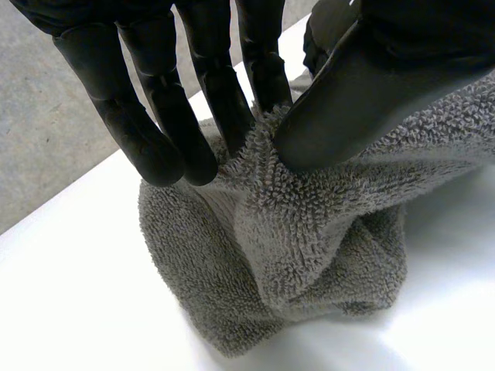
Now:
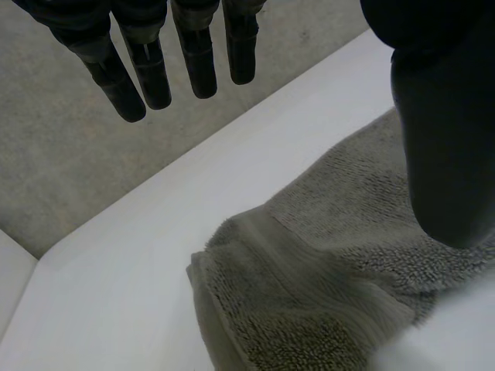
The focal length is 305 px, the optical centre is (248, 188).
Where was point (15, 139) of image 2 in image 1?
out of view
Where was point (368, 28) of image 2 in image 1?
hidden
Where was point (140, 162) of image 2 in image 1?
[42, 181]
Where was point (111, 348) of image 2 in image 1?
out of view
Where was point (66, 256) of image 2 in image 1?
out of view
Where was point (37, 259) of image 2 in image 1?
out of view
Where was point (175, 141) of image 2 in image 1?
[79, 156]
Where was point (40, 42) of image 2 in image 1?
out of view
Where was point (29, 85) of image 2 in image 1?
out of view
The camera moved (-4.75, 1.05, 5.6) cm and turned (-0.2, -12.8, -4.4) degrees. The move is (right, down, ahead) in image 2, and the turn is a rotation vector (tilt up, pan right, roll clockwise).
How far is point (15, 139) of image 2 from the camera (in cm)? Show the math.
Match in image 1: out of view, so can't triangulate
Estimated depth ~ 56.9 cm
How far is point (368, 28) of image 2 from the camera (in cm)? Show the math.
Match in image 1: hidden, so can't triangulate
Estimated depth ~ 78.1 cm
